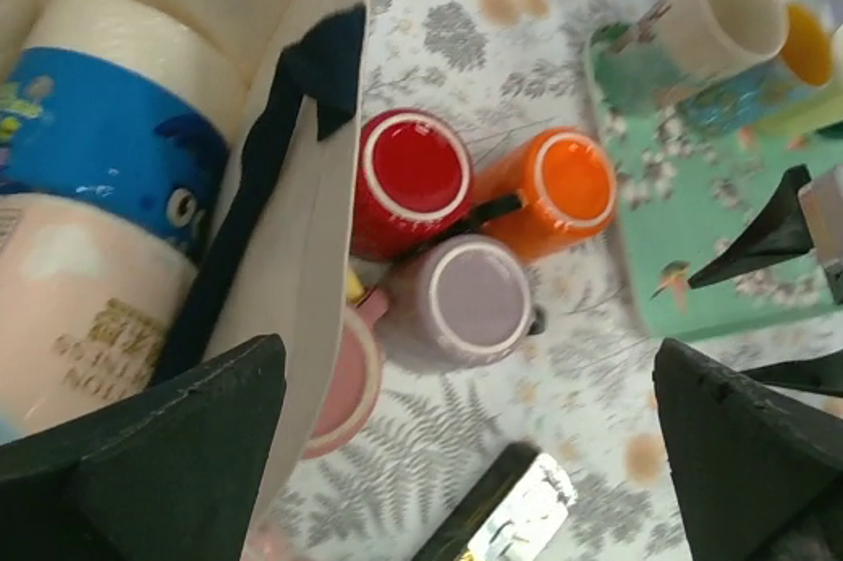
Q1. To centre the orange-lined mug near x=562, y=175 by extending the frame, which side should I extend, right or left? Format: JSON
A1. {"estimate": "right"}

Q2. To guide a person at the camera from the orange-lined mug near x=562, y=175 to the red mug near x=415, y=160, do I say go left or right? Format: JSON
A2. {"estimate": "left"}

